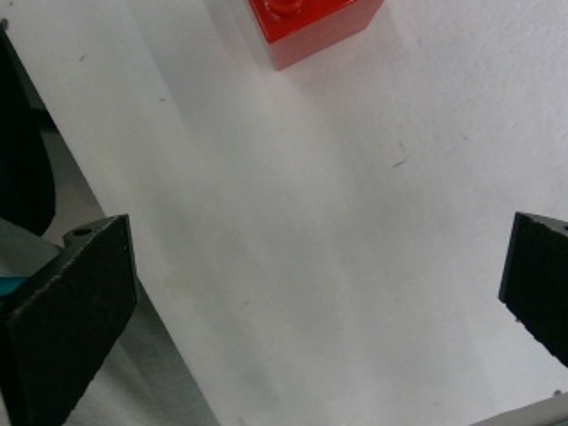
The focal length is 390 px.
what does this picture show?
a close view from a gripper with two black fingers over a whitish surface, with part of a red block at the top.

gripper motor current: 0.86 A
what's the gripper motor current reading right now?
it's 0.86 A

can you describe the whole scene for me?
the camera looks down at a whitish surface with some small dark marks on it, and a shiny red block is partly cut off at the top. two black gripper fingers come in from the left and right sides. past the surface's edge on the left there are some dark and greyish things that are hard to make out.

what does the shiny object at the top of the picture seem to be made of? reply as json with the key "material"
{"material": "plastic"}

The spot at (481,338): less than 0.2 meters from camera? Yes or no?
yes

